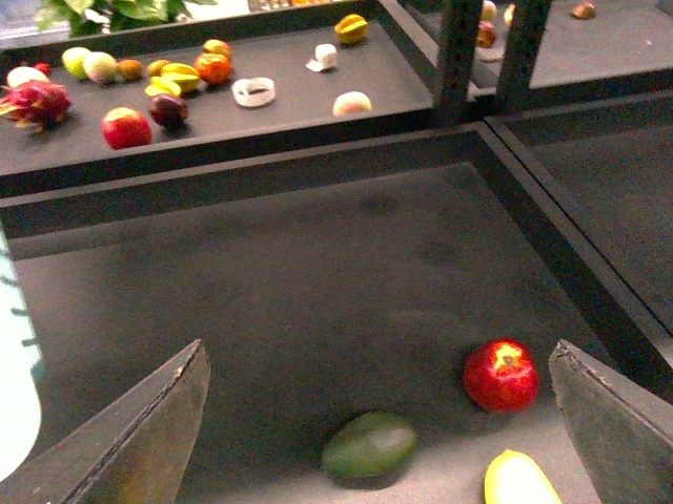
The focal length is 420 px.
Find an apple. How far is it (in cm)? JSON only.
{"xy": [502, 375], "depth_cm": 43.6}
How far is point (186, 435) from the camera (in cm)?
8.8
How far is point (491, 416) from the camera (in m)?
0.458
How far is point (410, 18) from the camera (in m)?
1.059
